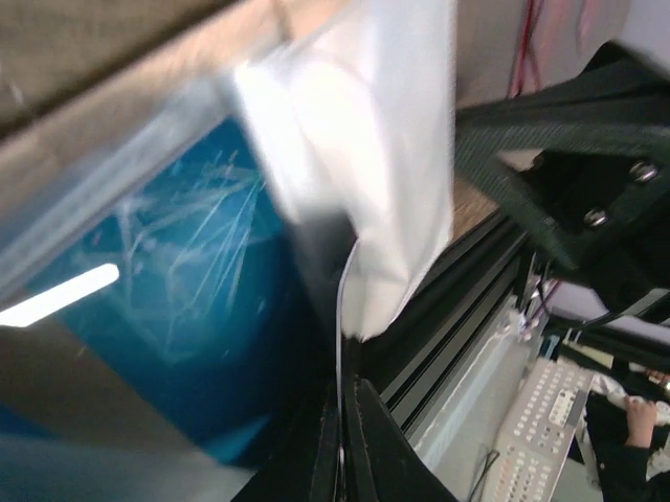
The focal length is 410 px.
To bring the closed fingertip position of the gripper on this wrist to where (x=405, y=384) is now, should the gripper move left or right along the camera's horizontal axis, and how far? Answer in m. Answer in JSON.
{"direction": "right", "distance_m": 0.030}

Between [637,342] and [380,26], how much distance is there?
791 millimetres

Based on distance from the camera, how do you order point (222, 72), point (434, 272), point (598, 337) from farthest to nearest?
point (598, 337) > point (434, 272) > point (222, 72)

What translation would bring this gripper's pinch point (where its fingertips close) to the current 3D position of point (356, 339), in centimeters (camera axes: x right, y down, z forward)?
(0.5, -0.8, 3.3)

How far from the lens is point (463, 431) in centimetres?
33.7

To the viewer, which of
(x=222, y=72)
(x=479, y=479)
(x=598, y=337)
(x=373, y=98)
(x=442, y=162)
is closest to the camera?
(x=222, y=72)

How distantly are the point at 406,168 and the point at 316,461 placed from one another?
0.075 metres

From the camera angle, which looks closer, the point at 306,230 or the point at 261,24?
the point at 261,24

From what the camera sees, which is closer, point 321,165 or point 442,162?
point 321,165

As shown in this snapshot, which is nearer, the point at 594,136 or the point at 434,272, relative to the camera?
the point at 594,136

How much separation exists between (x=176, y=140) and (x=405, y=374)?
0.149m

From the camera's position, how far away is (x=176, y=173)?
6.6 cm

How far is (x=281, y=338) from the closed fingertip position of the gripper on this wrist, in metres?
0.022

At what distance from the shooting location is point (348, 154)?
91mm

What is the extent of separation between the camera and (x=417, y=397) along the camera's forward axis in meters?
0.206

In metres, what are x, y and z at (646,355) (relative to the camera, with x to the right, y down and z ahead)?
(0.505, 0.165, 0.666)

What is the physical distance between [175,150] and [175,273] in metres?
0.021

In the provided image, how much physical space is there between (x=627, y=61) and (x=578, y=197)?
5.2 cm

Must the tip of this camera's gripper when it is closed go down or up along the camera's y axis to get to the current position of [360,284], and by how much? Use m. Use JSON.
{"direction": "up", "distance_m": 0.026}

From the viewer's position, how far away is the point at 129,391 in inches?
2.75

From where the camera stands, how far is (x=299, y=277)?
3.96 inches

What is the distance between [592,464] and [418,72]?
1.465 metres

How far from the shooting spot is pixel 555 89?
139 millimetres

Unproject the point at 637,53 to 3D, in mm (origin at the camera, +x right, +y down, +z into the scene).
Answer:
(114, -77, 155)

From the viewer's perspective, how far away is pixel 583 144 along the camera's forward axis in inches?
5.04

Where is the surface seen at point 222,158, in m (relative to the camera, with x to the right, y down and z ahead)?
(-0.020, -0.017, 0.072)

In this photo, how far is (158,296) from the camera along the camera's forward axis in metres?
0.069
